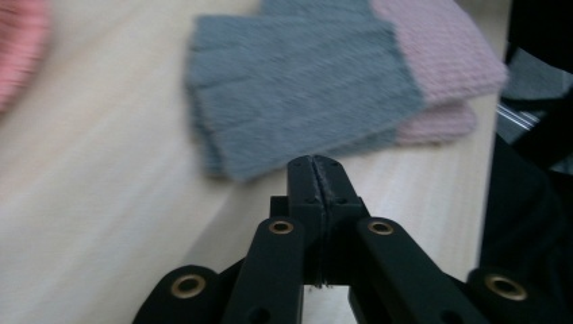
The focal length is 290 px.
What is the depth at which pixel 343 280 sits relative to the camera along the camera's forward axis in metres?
0.078

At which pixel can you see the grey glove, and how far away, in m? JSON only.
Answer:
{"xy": [297, 101], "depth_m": 0.146}

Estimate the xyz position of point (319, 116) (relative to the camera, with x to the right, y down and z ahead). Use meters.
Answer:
(0.016, -0.022, 0.145)

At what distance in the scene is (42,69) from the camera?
13.6 centimetres

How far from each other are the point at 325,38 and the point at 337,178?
4.20 inches

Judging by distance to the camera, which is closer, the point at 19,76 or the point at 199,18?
the point at 19,76

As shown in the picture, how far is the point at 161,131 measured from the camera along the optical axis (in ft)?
0.448

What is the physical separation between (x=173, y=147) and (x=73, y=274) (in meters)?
0.061

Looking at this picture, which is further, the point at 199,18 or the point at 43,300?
the point at 199,18

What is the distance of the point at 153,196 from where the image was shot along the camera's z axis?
4.85 inches

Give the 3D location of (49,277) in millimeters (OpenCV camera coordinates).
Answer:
(-84, 41, 103)

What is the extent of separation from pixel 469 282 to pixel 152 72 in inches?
6.16

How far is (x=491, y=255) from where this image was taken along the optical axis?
0.862 ft

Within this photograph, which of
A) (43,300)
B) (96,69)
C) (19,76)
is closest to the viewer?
(43,300)

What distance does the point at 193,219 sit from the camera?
123 mm

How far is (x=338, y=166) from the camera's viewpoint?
0.096 meters

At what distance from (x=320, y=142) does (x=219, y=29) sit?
8.6cm

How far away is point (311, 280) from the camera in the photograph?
0.078 meters
